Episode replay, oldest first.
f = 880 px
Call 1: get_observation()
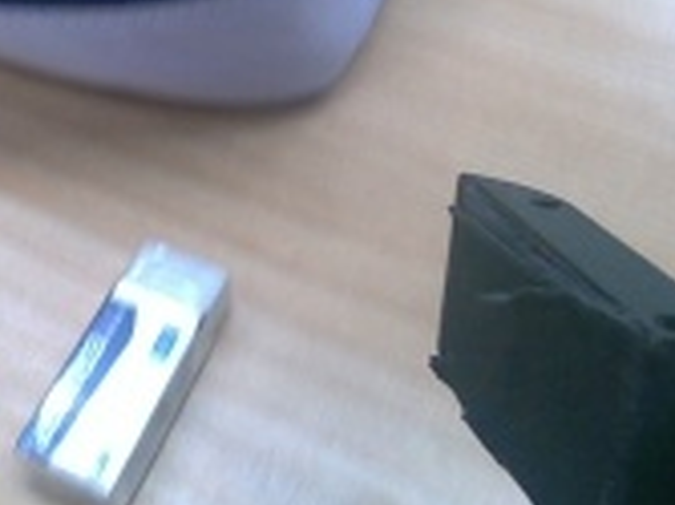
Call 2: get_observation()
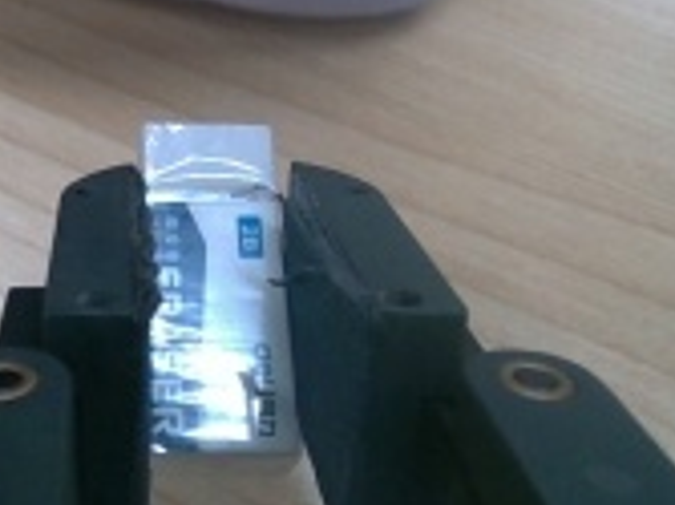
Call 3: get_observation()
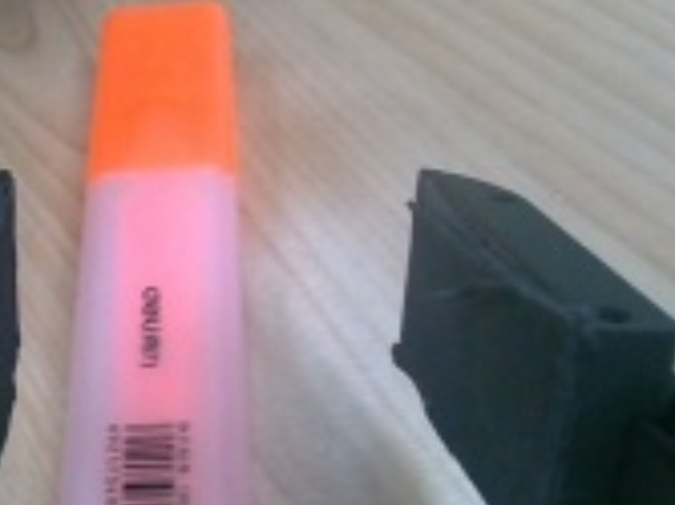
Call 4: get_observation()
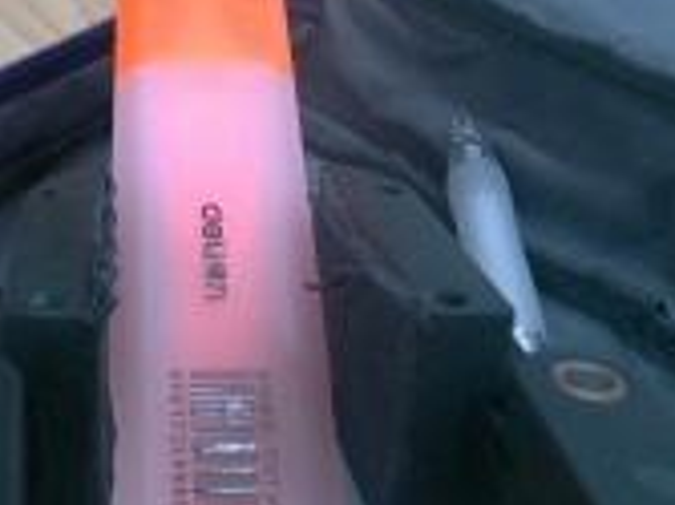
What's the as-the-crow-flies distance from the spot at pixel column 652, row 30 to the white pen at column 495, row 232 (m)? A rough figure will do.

Around 0.05 meters

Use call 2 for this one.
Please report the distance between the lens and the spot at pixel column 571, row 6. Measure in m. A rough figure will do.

Around 0.18 meters

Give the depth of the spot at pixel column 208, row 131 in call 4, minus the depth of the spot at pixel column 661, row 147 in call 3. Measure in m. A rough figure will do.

-0.06 meters

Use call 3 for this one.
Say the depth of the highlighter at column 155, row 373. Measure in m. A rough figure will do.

Around 0.12 meters

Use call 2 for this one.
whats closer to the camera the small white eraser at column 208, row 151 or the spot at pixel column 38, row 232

The small white eraser at column 208, row 151

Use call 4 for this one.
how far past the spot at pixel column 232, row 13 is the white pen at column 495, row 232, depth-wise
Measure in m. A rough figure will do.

Around 0.07 meters

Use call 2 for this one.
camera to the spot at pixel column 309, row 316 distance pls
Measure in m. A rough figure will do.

Around 0.09 meters

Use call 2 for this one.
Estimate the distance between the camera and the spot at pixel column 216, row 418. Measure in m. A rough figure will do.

Around 0.09 meters

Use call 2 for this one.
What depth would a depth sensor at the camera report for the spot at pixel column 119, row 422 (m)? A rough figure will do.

Around 0.07 meters

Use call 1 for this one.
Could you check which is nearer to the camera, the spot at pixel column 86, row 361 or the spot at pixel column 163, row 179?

The spot at pixel column 86, row 361

